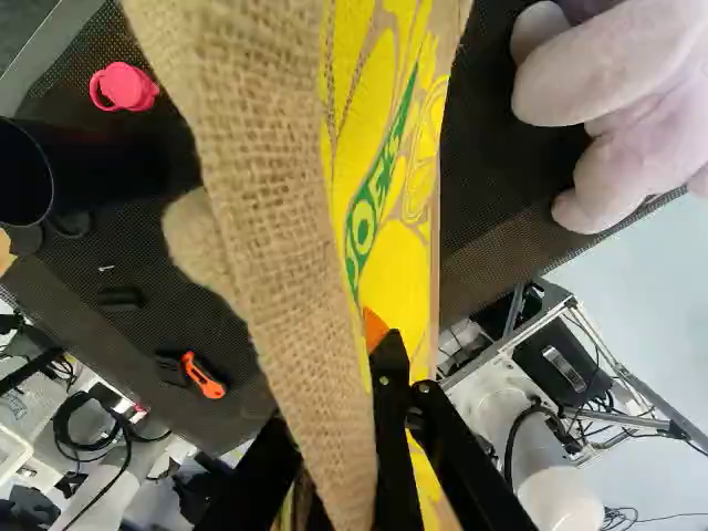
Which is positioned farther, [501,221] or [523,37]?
[501,221]

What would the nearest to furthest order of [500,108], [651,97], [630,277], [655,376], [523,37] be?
[651,97], [523,37], [500,108], [630,277], [655,376]

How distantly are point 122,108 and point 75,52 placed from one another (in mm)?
76

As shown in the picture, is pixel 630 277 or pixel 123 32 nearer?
pixel 123 32

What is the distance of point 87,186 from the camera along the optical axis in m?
0.236

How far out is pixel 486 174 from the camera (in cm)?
36.4

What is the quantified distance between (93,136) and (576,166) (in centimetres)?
52.5

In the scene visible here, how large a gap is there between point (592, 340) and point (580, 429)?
289 millimetres

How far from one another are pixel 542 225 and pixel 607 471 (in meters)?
2.090

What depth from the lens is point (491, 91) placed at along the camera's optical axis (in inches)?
12.84

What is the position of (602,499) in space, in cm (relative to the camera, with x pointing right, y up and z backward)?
(156.3, -146.4, -165.2)

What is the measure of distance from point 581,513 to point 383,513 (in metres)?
0.540

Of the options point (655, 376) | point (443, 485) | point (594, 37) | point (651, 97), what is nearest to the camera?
point (443, 485)

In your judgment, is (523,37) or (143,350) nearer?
(523,37)

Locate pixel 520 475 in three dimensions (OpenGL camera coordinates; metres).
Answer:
(0.281, -0.357, -0.466)

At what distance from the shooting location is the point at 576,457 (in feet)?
2.474

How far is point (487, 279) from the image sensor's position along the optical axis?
1.383 ft

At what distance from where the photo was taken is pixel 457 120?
340mm

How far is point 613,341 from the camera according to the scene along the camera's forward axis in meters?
1.226

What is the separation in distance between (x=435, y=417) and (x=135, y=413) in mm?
897

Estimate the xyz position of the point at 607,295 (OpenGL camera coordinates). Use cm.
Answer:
(106.8, -8.5, -113.8)

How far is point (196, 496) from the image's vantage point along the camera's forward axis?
1.389 meters

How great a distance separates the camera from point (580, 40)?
8.05 inches
